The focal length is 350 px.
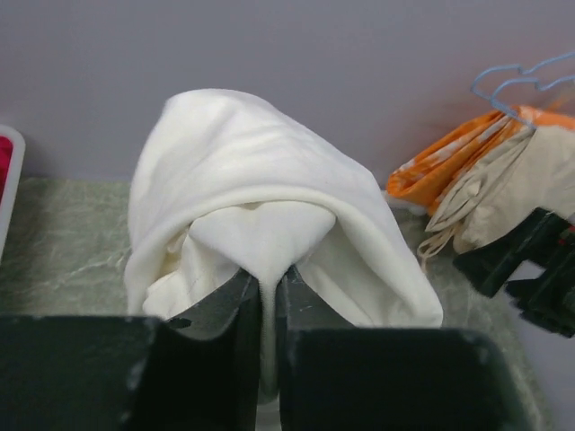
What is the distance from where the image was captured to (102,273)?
0.542m

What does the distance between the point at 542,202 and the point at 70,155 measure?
2.481 ft

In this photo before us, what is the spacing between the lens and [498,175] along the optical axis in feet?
1.713

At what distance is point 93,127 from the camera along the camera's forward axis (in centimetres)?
52.1

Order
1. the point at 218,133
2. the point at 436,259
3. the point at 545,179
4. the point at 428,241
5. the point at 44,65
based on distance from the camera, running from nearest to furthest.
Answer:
the point at 218,133 < the point at 44,65 < the point at 545,179 < the point at 428,241 < the point at 436,259

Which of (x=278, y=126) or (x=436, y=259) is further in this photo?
(x=436, y=259)

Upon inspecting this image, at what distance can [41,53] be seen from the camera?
16.16 inches

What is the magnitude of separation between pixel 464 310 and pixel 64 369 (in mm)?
821

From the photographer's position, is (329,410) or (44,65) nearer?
(329,410)

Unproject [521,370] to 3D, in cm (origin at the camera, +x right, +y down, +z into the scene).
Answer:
(47.8, 31.0, 70.6)

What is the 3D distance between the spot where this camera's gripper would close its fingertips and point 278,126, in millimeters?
62

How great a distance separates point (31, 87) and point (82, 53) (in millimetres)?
94

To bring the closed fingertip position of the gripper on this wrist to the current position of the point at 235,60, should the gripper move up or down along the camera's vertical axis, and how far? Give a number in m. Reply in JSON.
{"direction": "up", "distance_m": 0.221}

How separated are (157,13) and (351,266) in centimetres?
38.2

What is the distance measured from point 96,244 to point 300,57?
0.422 meters

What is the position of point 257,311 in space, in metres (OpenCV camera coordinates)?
(-0.007, 0.023, 0.086)

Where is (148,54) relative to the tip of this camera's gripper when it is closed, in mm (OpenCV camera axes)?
(-163, -219, 280)

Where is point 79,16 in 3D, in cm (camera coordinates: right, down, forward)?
(-22.6, -22.0, 37.9)

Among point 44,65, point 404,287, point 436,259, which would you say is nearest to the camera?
point 404,287

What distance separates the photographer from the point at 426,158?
24.35 inches

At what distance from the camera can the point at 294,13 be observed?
406mm

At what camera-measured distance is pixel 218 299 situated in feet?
0.304

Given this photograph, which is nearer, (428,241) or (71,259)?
(71,259)

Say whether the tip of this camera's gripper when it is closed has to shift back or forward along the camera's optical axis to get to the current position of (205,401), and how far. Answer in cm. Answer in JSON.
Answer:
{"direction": "back", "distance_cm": 9.9}

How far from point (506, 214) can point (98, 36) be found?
0.612 metres

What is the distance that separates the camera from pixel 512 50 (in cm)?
48.9

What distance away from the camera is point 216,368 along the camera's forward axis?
0.161 feet
